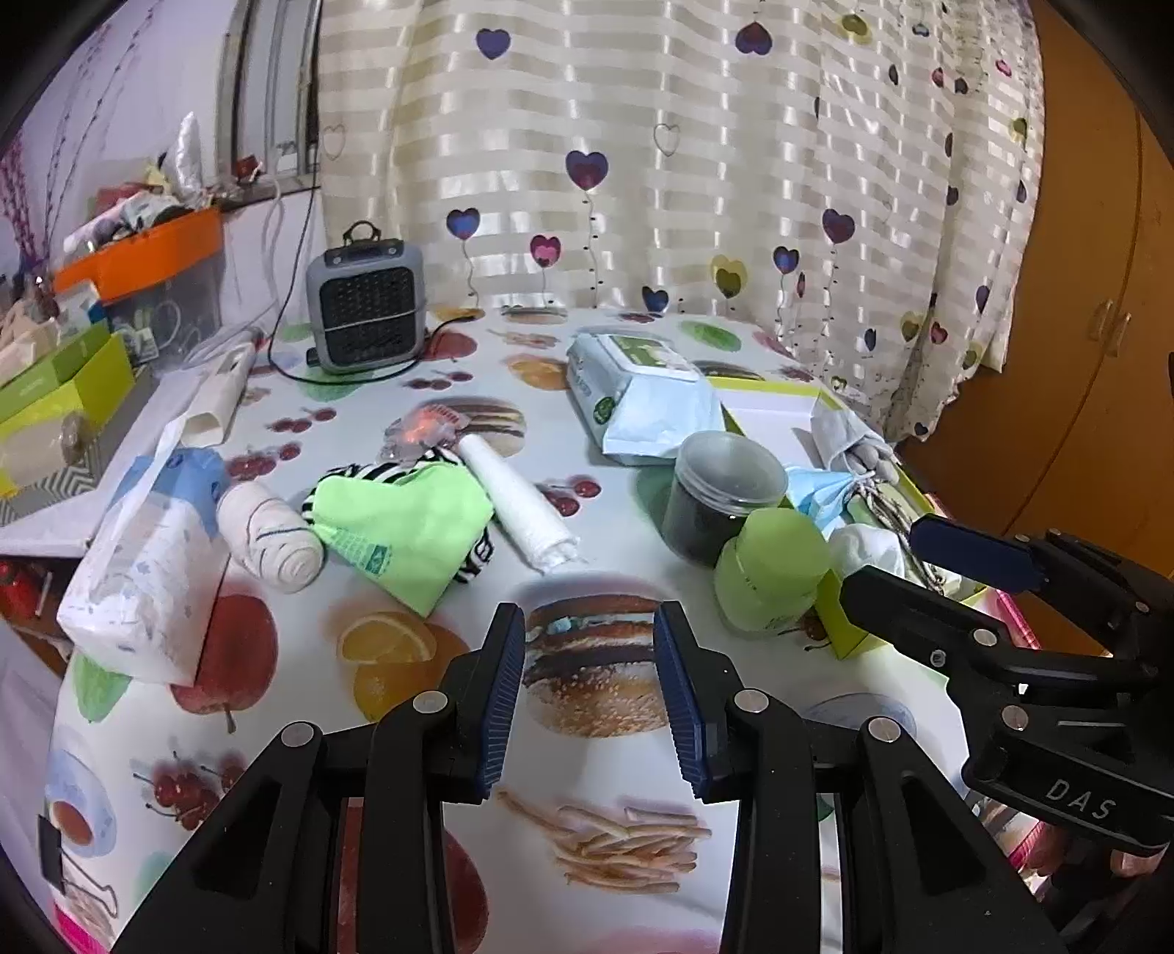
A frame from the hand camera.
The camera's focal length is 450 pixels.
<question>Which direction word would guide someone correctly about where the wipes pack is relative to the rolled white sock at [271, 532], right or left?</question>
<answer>right</answer>
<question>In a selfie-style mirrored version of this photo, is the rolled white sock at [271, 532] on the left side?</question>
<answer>no</answer>
